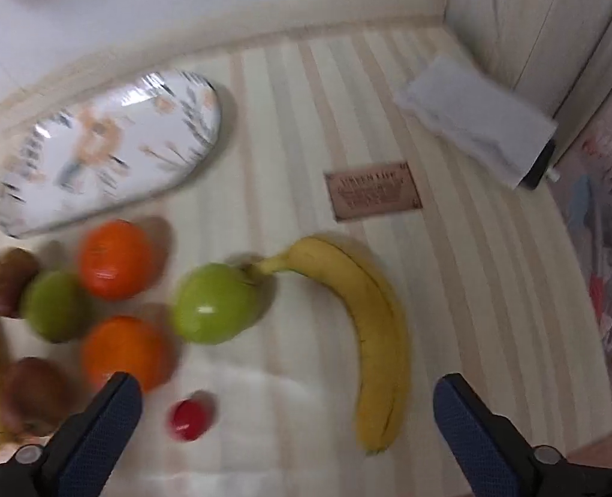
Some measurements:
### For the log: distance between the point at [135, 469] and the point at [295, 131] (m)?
~0.317 m

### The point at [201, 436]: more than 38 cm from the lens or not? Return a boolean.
false

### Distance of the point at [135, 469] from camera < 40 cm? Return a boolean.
true

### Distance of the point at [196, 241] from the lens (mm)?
~291 mm

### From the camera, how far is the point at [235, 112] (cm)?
~34.1 cm

